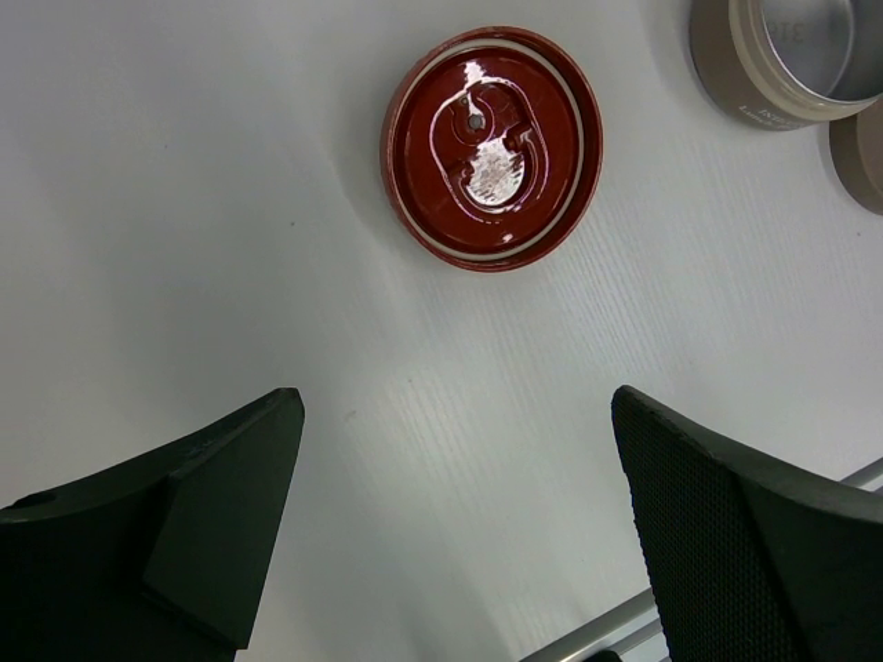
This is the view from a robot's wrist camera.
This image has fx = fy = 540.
Horizontally, the red lid seen at x=491, y=144 is offset from the gripper to the right.
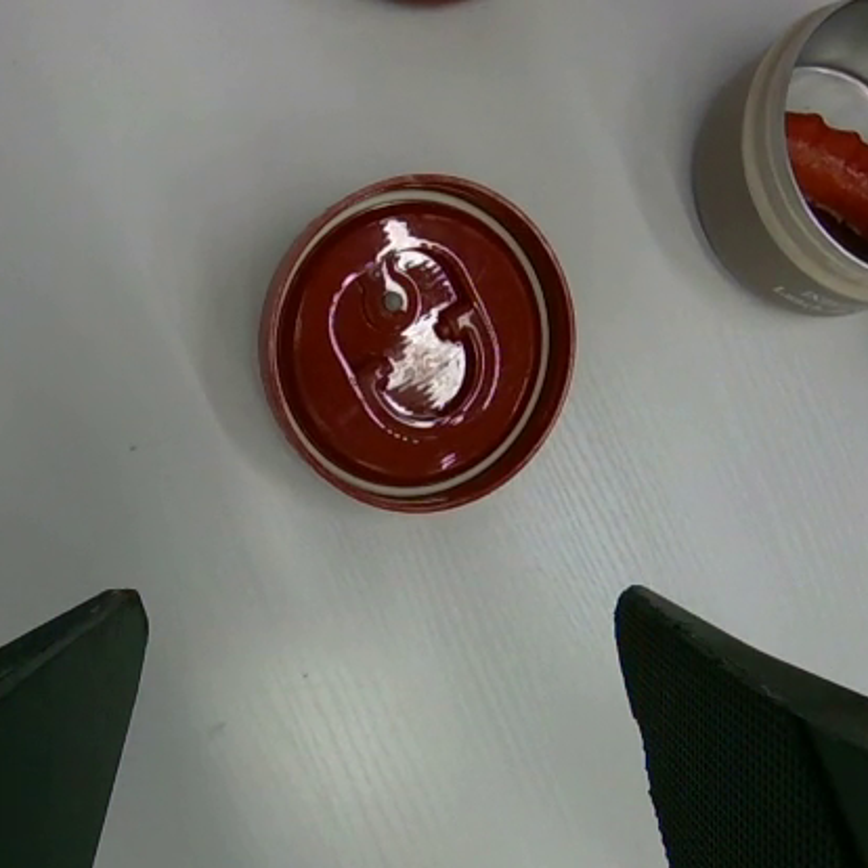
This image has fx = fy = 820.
Horizontally, the food is offset from the gripper to the right.
